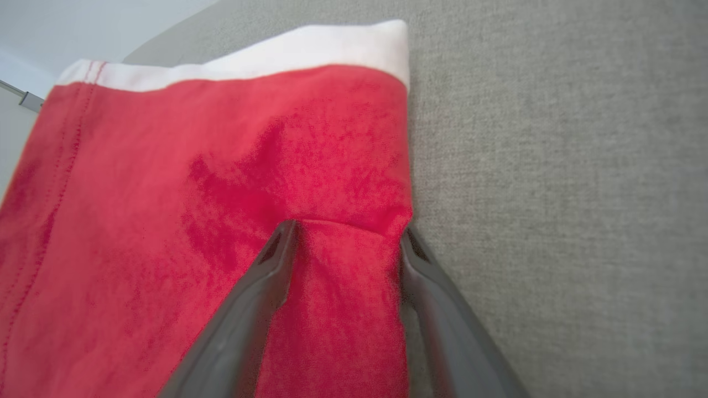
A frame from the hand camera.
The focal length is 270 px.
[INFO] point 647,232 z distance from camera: 6.8 centimeters.
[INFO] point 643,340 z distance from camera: 6.3 centimeters.
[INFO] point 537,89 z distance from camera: 9.0 centimeters.
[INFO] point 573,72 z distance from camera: 8.6 centimeters.
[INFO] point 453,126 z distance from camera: 10.1 centimeters.
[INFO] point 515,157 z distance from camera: 8.8 centimeters.
